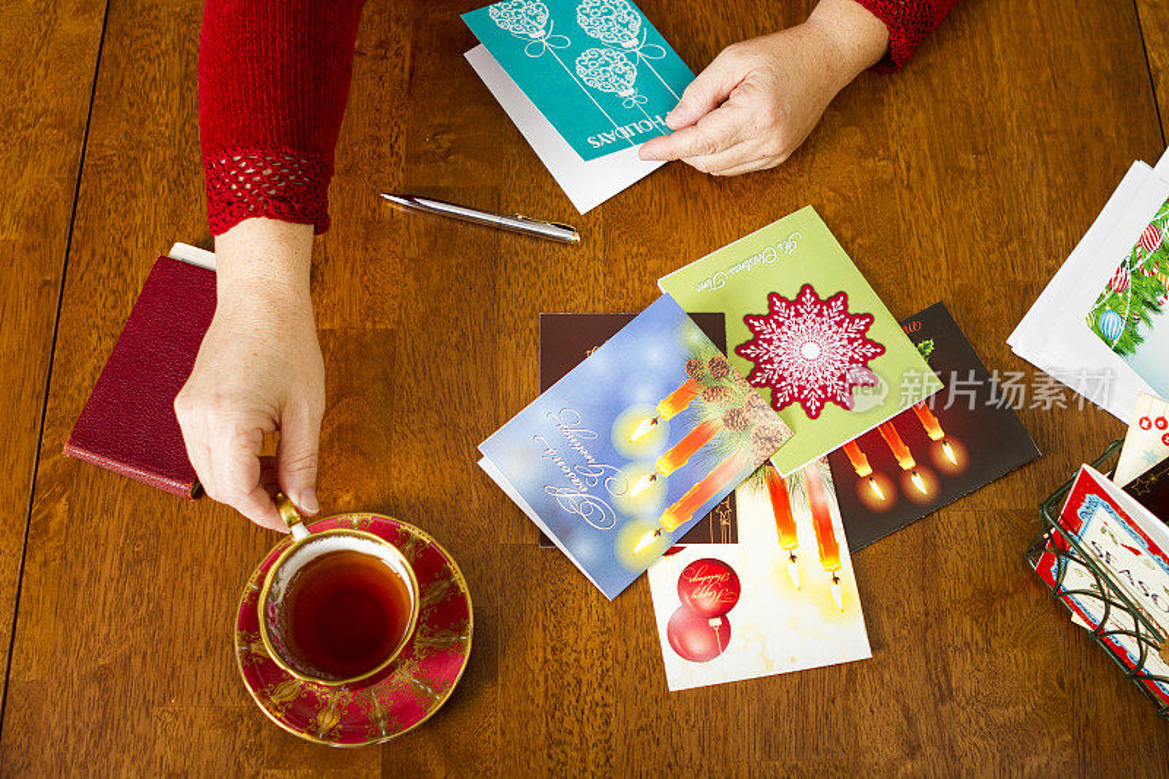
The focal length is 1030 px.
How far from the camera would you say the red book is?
Approximately 68.6 centimetres

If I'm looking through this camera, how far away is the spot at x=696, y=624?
Approximately 66.8 centimetres

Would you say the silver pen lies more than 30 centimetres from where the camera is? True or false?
True

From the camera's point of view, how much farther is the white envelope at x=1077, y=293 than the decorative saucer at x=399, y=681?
Approximately 10.0 centimetres

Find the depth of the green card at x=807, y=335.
Approximately 73.2 centimetres

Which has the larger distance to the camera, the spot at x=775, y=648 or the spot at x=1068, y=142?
The spot at x=1068, y=142

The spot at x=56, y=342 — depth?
Approximately 71.6 centimetres

